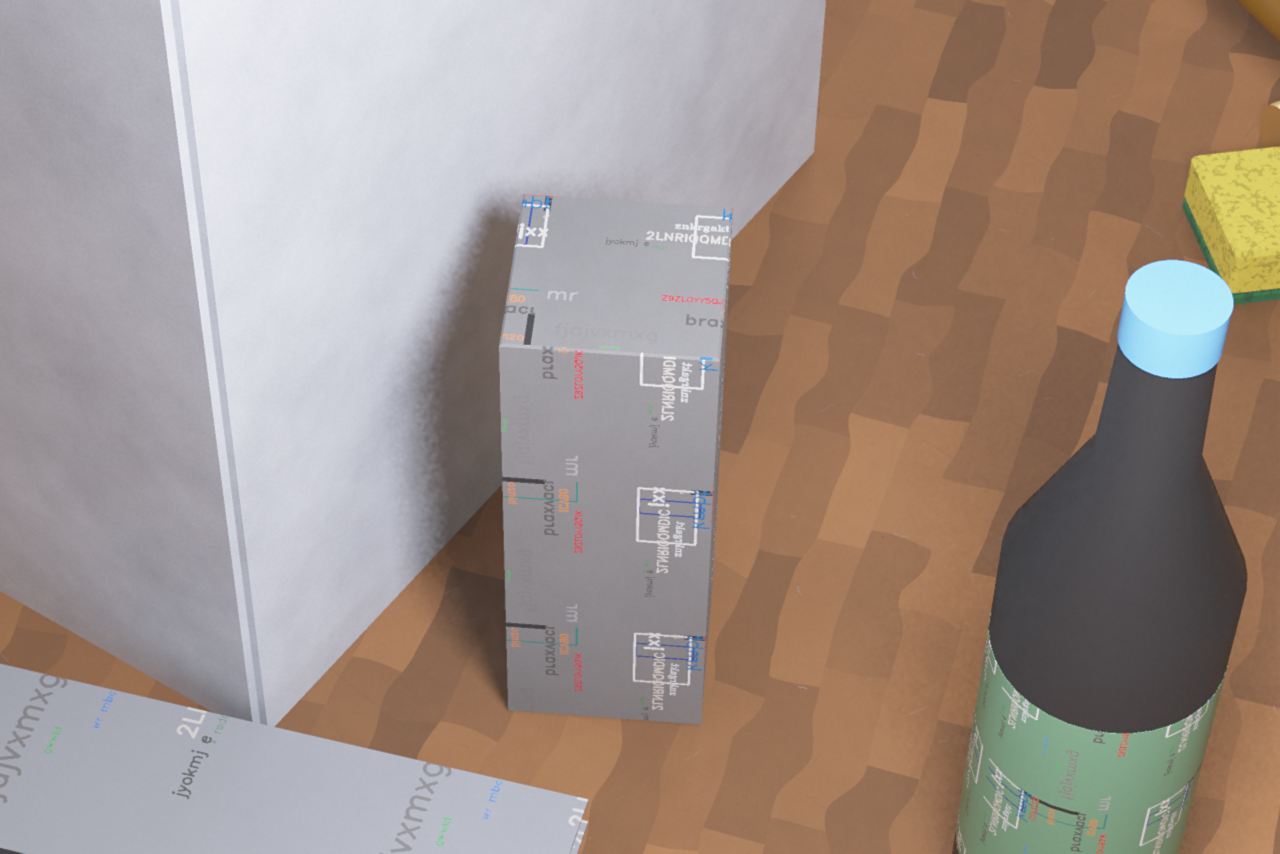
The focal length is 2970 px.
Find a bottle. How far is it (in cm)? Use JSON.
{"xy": [1113, 606], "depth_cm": 88.6}
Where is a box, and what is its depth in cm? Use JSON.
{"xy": [612, 454], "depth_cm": 100.1}
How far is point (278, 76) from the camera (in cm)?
91.3
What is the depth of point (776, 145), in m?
1.28
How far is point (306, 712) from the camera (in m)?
1.11
